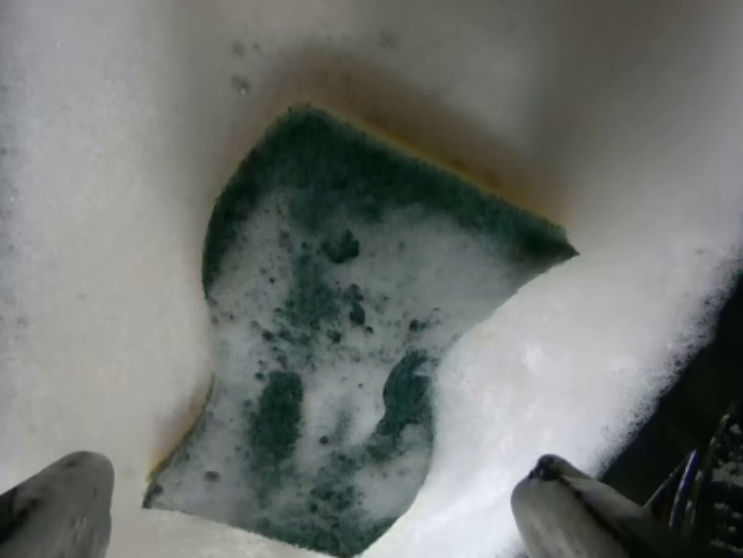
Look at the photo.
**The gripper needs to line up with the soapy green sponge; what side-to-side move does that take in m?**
Right: 0.008 metres.

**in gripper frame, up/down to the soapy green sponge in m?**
Up: 0.010 metres.

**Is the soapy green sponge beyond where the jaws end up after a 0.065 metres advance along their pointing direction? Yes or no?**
No.

